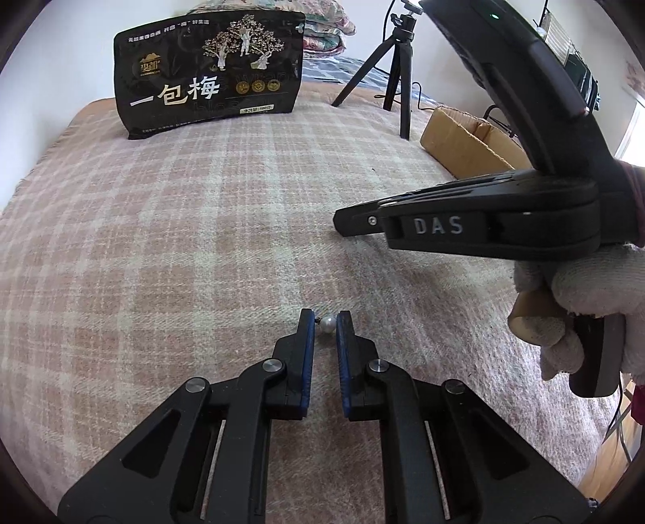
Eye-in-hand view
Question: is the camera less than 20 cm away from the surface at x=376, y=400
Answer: yes

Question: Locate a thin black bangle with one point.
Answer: not in frame

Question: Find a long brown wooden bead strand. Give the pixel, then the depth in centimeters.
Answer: no long brown wooden bead strand in view

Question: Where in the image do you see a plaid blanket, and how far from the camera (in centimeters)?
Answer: x=201, y=242, 14.2 cm

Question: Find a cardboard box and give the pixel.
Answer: x=463, y=141

